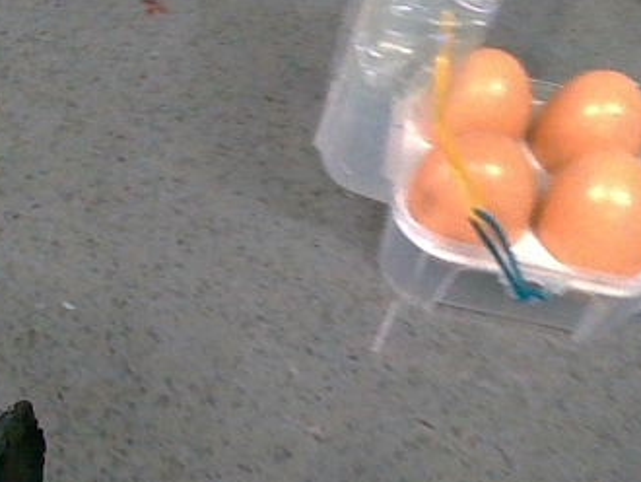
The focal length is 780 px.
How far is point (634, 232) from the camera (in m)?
0.255
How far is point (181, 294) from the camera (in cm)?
27.2
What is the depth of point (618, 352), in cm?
28.2
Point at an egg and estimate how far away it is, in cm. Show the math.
Position in the image: (601, 212)
Edge pixels: (588, 268), (617, 151)
Apparent span = sqrt((617 - 588)^2 + (268 - 151)^2) = 121 px
Real span: about 4.1 cm
Distance = focal length * real span / apparent span = 780 * 4.1 / 121 = 26.4 cm
